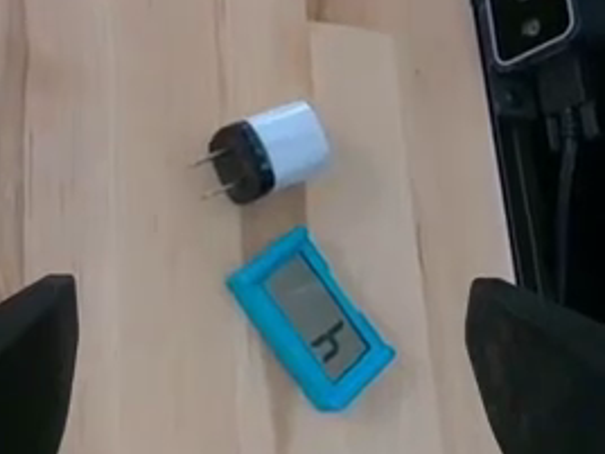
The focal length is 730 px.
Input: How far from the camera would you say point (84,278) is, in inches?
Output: 10.1 in
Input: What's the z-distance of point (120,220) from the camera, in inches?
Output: 10.5 in
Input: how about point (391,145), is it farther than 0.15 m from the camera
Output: yes
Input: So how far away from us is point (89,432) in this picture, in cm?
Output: 24.6 cm
